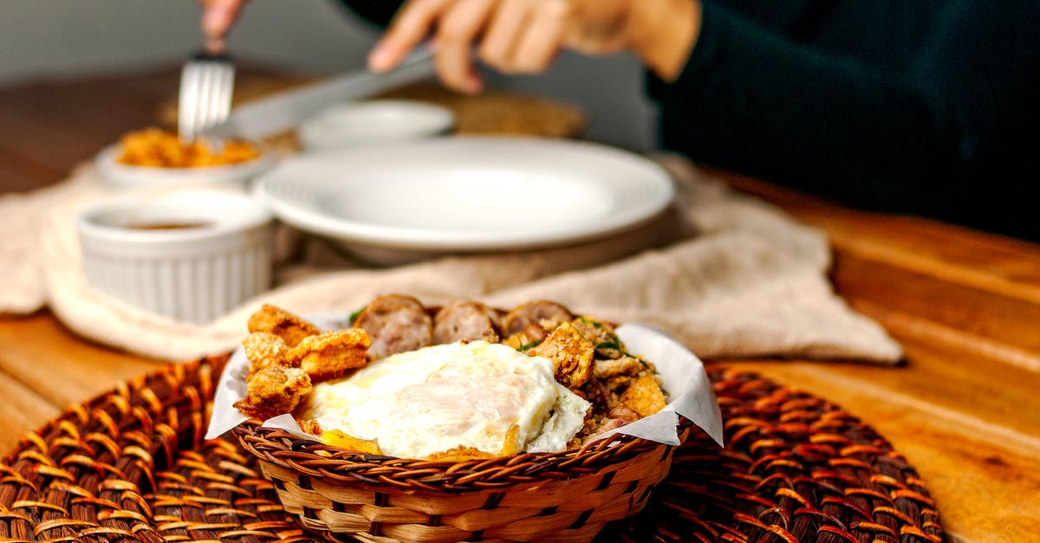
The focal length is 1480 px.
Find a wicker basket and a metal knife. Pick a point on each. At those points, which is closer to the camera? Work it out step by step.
Wicker basket: at (462, 489), depth: about 48.2 cm
Metal knife: at (319, 98), depth: about 89.9 cm
Comparison: 48.2 < 89.9
Answer: wicker basket
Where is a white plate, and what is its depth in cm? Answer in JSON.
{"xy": [468, 194], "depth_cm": 91.5}
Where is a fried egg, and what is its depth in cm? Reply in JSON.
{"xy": [453, 402], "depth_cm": 50.8}
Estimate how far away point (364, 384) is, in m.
0.534
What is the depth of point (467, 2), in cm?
92.0
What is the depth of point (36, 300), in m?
0.749
